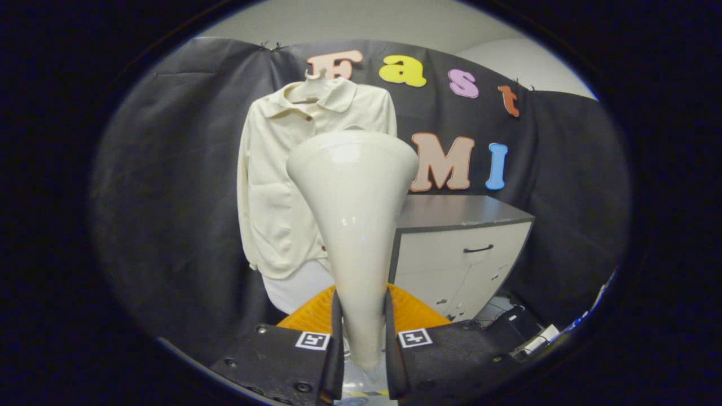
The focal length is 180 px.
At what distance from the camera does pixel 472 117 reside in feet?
2.329

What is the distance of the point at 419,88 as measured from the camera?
2.149 feet

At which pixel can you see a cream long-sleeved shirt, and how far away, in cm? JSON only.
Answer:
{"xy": [277, 180], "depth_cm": 40.6}

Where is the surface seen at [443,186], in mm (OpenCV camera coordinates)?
(378, -135, 840)

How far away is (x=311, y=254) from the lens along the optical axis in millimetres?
448

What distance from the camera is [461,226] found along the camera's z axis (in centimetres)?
42.9

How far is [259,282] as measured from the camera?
59.1 centimetres

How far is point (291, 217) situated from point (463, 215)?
47.6 centimetres

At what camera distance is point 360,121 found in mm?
385

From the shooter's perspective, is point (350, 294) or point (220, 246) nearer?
point (350, 294)

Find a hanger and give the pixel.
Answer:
(313, 79)

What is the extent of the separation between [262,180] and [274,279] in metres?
0.324

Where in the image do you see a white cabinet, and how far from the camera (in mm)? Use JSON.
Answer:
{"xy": [468, 248], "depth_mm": 456}

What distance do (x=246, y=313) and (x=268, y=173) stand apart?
25.98 inches

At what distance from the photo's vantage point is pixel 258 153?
380 mm

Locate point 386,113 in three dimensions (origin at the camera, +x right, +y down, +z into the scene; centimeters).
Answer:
(5.2, -27.4, 39.3)

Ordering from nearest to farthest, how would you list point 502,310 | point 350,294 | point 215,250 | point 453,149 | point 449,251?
1. point 350,294
2. point 449,251
3. point 215,250
4. point 453,149
5. point 502,310

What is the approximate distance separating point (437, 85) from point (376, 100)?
570 millimetres

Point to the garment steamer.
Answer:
(354, 192)

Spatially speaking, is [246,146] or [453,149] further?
[453,149]

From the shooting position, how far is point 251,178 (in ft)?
1.300
